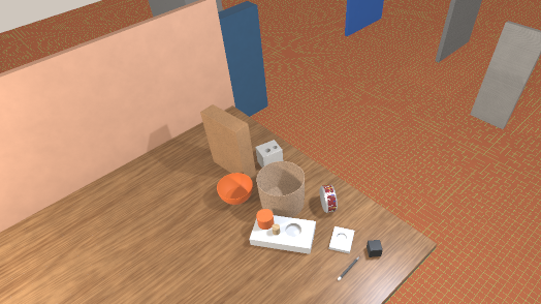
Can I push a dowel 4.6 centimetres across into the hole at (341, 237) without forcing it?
no

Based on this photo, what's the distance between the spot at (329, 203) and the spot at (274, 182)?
21.6 centimetres

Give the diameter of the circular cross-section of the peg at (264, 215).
4.9 centimetres

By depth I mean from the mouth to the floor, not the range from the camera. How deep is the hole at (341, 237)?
0.6 centimetres

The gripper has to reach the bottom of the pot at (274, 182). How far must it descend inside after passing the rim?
11.0 centimetres

